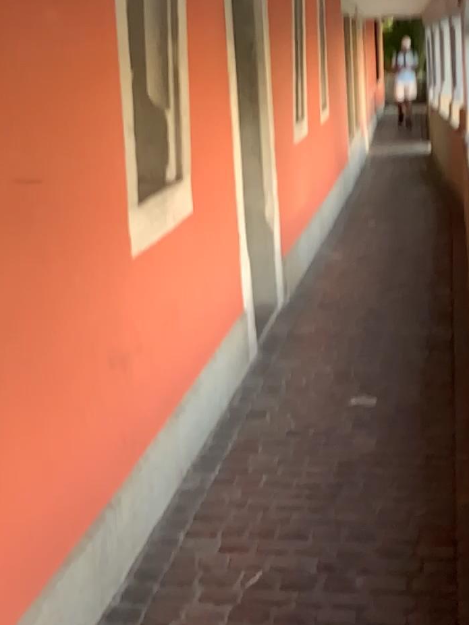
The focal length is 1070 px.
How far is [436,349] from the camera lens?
486 centimetres

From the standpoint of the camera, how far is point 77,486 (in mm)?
2634

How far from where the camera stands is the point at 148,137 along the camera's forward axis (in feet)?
11.2

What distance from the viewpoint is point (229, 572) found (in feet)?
9.51

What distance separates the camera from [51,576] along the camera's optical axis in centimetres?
245

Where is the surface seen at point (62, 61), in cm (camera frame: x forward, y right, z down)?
(257, -41, -60)

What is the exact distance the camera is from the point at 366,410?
4.12m

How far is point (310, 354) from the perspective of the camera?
4.88 m

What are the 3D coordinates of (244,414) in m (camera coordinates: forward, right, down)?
(4.19, 0.04, 0.40)

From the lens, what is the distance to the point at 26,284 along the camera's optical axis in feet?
7.72

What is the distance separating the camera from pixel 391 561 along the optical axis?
2.90m
